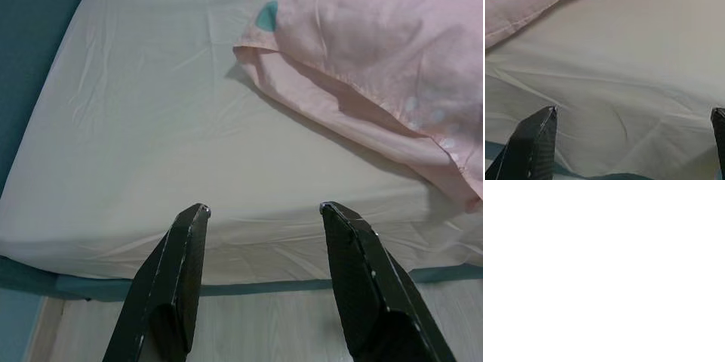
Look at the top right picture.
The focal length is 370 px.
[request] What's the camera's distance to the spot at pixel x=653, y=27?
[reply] 369 millimeters
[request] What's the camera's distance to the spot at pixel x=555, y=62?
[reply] 337 millimeters
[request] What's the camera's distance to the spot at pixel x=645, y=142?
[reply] 416 millimeters
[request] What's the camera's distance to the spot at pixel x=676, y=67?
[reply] 361 millimeters
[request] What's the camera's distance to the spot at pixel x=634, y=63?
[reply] 351 millimeters
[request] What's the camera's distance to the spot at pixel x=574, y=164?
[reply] 488 millimeters
